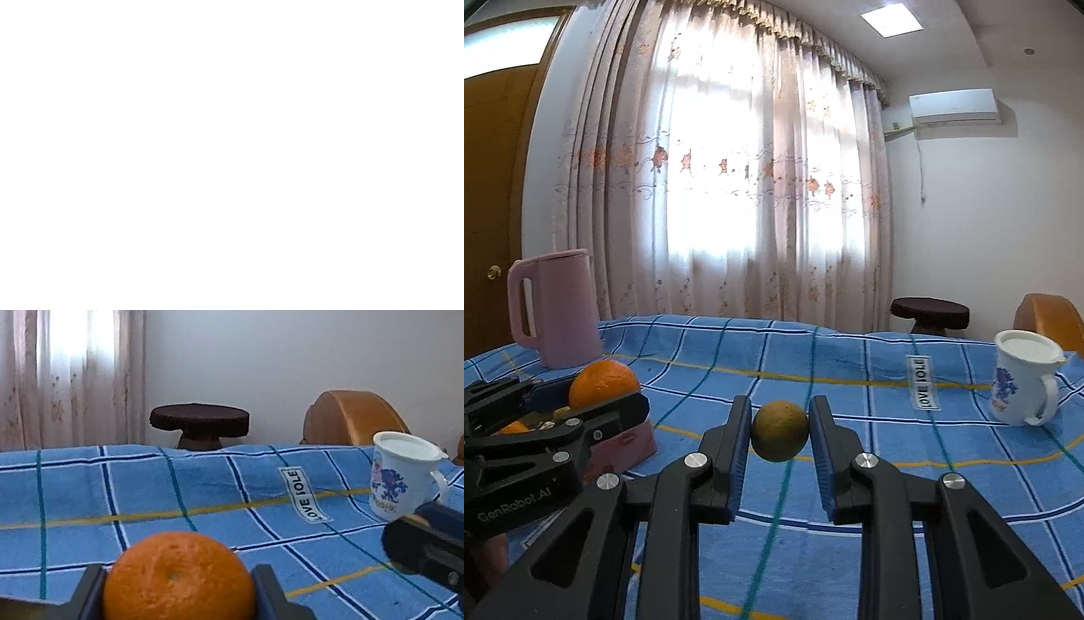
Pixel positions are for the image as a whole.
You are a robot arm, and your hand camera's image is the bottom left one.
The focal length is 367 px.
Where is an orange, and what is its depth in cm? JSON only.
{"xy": [180, 611], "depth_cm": 9.1}
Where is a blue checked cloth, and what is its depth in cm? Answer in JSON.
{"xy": [9, 504], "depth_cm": 37.6}
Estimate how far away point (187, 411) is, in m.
2.219
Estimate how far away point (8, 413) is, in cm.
130.4
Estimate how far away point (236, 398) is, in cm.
250.1
